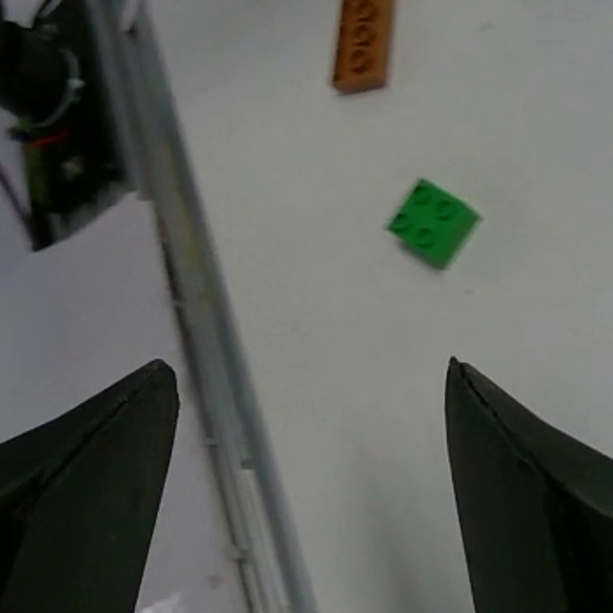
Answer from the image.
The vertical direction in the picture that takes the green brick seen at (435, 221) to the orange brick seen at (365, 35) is up.
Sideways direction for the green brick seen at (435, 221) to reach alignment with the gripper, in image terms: left.
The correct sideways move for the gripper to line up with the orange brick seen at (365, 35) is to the right.
